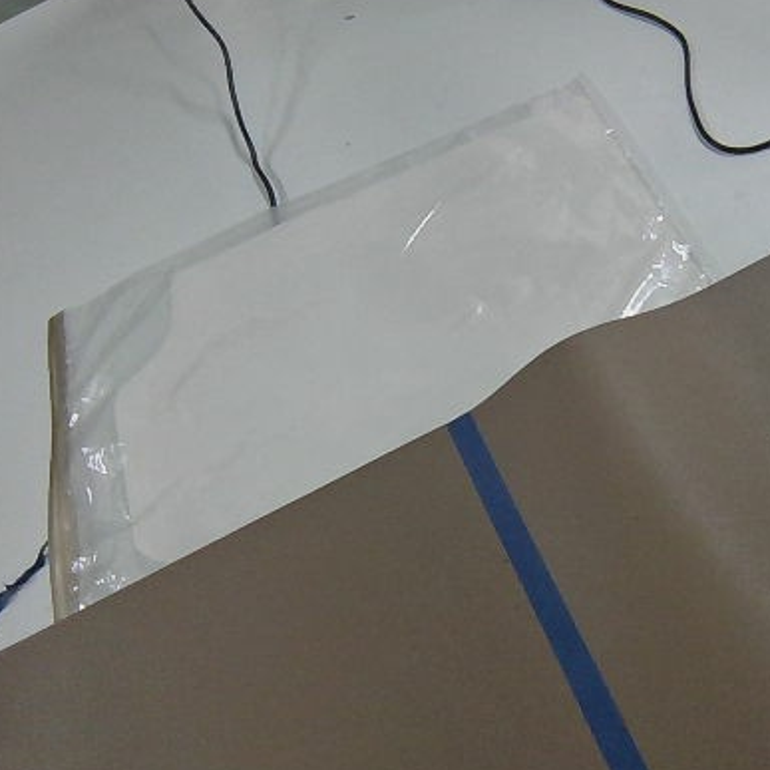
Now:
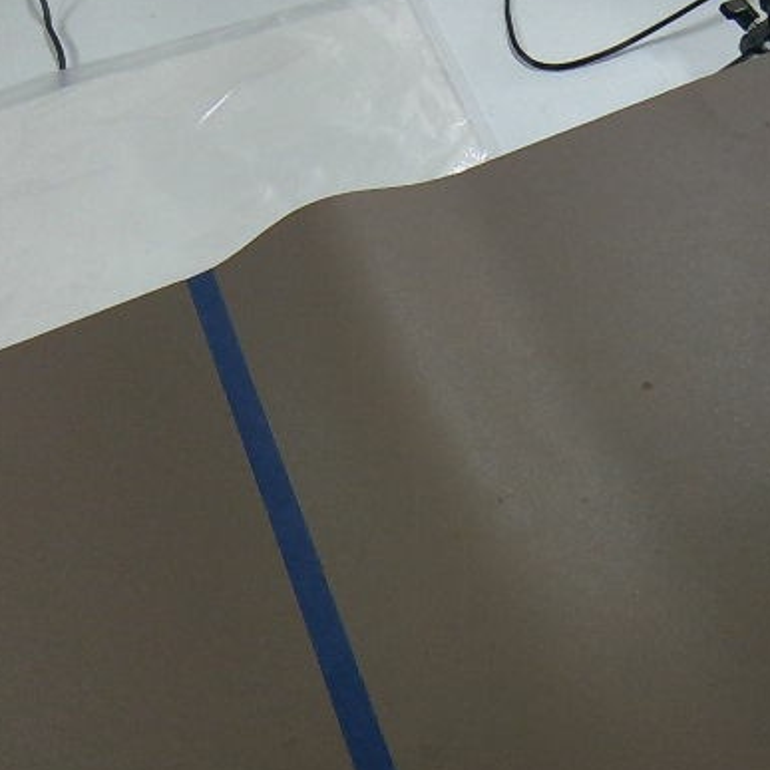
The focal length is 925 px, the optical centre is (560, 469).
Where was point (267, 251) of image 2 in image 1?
[521, 390]
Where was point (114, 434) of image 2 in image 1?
[400, 587]
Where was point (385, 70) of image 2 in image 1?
[576, 174]
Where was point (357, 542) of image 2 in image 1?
[655, 690]
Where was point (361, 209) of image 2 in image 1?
[608, 340]
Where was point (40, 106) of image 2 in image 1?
[258, 244]
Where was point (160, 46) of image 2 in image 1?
[360, 175]
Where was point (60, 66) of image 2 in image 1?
[271, 203]
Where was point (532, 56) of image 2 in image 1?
[721, 142]
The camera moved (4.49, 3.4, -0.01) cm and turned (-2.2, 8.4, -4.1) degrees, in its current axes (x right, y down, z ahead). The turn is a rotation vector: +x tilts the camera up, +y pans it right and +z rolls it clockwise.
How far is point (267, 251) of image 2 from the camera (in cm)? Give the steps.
Same point in image 1: (521, 390)
Lens distortion: small
Corrected for the turn = (521, 390) rotated by (2.2, -8.4, 4.1) degrees = (390, 345)
Shift in x = 390 - 267 = 123 px
Pixels from centre = 390 - 560 = -170 px
Depth = (focal length * move right - pixels from centre * move ahead) / shift = (925 * 4.49 - (-170) * (-0.01)) / 123 = (4153.25 - 1.7) / 123 = 4151.55 / 123 = 33.8 cm
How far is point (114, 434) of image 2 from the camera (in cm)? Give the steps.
Same point in image 1: (400, 587)
Lens distortion: small
Corrected for the turn = (400, 587) rotated by (2.2, -8.4, 4.1) degrees = (250, 538)
Shift in x = 250 - 114 = 136 px
Pixels from centre = 250 - 560 = -310 px
Depth = (focal length * move right - pixels from centre * move ahead) / shift = (925 * 4.49 - (-310) * (-0.01)) / 136 = (4153.25 - 3.1) / 136 = 4150.15 / 136 = 30.5 cm
